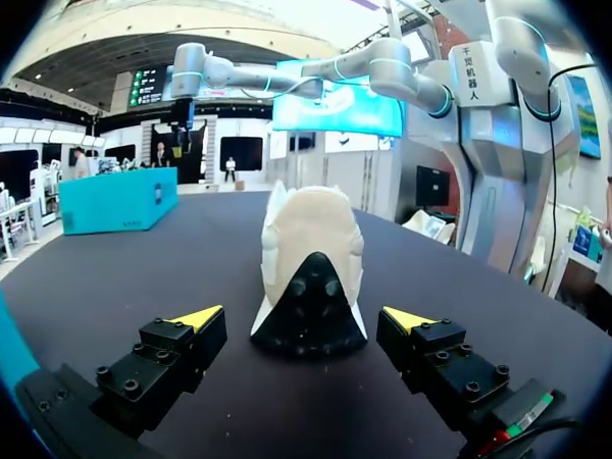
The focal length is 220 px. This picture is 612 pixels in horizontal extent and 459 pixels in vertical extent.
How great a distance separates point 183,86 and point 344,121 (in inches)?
48.83

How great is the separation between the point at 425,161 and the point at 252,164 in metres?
5.27

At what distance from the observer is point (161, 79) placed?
3.89 meters

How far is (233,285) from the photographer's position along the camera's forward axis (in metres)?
0.24

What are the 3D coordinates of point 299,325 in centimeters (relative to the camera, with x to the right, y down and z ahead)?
(-0.4, 6.3, 13.1)

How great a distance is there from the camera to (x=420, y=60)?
2.03m

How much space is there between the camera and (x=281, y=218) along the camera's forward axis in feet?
0.44

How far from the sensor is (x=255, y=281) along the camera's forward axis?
0.833 feet

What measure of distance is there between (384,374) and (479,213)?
0.68m

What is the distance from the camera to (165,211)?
54.3 cm

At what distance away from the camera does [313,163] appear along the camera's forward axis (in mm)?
5495

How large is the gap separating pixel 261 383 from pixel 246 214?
1.673ft

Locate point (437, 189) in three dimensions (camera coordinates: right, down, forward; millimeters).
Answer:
(1284, -392, 1810)

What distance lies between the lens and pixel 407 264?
320 millimetres

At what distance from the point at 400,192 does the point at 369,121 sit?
0.74 metres

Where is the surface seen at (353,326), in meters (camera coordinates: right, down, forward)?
(0.034, 0.070, 0.142)

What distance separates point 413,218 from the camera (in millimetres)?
1583

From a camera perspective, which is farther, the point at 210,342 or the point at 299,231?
the point at 299,231

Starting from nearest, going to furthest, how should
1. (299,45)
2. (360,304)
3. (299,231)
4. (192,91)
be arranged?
(299,231), (360,304), (192,91), (299,45)

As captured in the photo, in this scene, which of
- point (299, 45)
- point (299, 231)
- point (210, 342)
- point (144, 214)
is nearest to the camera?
point (210, 342)

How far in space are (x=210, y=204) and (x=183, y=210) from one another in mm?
132

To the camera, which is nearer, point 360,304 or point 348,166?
point 360,304

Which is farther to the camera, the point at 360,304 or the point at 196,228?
the point at 196,228
